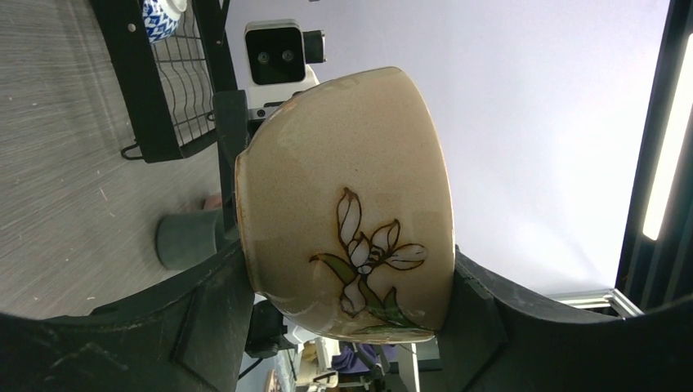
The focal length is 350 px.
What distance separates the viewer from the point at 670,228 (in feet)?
6.810

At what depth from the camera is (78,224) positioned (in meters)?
0.357

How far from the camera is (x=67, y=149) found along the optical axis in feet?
1.157

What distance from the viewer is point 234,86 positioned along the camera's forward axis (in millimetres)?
668

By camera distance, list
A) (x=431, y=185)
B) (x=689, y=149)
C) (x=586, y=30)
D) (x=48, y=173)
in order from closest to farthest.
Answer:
(x=431, y=185) → (x=48, y=173) → (x=586, y=30) → (x=689, y=149)

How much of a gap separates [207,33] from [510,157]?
0.669 metres

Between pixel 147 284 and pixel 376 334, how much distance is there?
43.9cm

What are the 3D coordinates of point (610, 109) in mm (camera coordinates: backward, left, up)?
(-742, -561, 188)

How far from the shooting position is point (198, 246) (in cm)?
47.4

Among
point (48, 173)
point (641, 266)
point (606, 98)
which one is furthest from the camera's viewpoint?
point (641, 266)

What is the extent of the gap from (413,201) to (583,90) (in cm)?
81.6

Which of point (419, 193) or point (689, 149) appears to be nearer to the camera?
point (419, 193)

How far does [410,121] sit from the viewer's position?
0.348 feet

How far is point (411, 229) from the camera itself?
0.105 meters

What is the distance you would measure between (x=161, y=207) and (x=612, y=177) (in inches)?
36.43

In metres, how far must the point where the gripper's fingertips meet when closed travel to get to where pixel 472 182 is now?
0.727

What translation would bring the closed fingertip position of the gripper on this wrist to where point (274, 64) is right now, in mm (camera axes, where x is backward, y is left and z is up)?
(-116, 51, 118)

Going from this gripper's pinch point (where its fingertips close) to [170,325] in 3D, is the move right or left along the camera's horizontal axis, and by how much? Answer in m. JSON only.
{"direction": "left", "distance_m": 0.018}

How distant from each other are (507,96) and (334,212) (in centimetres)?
75.1

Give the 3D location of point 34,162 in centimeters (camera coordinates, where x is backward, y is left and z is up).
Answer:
(-31.6, 28.2, 3.3)

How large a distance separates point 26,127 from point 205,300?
1.166ft

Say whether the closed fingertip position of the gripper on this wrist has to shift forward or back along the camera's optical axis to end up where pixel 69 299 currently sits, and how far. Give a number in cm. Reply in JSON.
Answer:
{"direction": "forward", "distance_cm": 18.8}

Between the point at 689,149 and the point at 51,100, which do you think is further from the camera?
the point at 689,149

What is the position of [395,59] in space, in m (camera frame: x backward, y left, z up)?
(-0.715, -0.101, 0.283)

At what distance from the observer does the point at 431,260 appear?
106mm

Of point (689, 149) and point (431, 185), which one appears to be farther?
point (689, 149)

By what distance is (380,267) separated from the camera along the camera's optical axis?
0.107m
